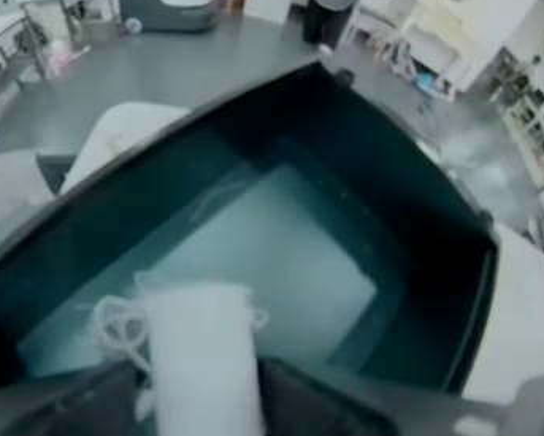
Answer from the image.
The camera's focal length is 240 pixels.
**Question:** Let me know the depth of point (165,59). Use feet. No need to be exact.
**Answer:** Around 5ft

**Question:** What's the camera depth reading for point (56,100) in feet? No need to be exact.
**Answer:** Around 3ft

**Question:** Camera-wise, point (78,103) or point (252,70), which is closer?
**Answer:** Point (78,103)

**Question:** Depth estimate for point (134,54), please. Use feet. No need to be exact.
**Answer:** Around 4ft

**Question:** What depth does the camera see point (5,95) at in feet? No need to be exact.
**Answer:** Around 3ft

**Question:** Distance, point (227,48) to point (56,100) in feet? No need to be exact.
**Answer:** Around 4ft

**Question:** how far point (134,54) from point (78,103)
Use feet. No need to be exact.
**Answer:** Around 2ft

